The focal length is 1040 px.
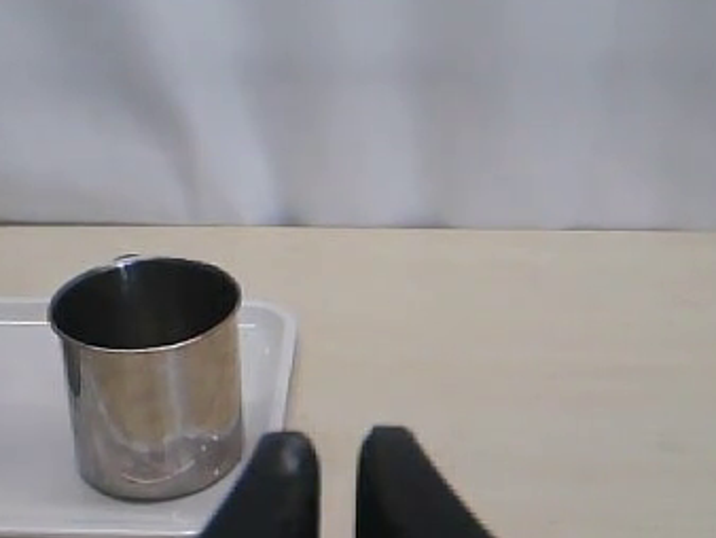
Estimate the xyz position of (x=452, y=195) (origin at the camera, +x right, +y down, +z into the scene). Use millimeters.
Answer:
(65, -51, 727)

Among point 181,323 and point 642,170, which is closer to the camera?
point 181,323

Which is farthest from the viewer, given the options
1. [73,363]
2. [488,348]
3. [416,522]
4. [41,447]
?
[488,348]

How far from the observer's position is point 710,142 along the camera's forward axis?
0.703m

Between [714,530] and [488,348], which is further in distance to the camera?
[488,348]

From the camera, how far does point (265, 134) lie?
27.80 inches

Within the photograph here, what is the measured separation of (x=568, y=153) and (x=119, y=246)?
1.023ft

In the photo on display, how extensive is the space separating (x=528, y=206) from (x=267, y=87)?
19.7 cm

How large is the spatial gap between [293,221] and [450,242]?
0.367ft

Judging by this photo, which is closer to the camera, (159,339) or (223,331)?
(223,331)

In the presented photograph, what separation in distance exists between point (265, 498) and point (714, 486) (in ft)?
1.418

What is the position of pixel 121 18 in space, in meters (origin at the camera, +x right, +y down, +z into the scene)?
(-0.152, -0.162, 0.667)

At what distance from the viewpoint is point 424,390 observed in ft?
1.814

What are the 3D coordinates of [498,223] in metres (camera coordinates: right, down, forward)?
(0.098, -0.032, 0.736)

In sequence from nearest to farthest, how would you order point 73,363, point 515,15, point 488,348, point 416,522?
1. point 416,522
2. point 73,363
3. point 488,348
4. point 515,15

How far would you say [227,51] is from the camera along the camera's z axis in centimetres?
67.7

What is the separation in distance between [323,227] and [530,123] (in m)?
0.160

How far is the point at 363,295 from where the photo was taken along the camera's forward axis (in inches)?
25.66

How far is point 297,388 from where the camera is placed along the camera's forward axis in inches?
21.78

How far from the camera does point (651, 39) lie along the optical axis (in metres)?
0.667

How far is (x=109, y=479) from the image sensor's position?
460mm

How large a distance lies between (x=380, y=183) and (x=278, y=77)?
10.3cm

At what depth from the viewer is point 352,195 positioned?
2.394 ft
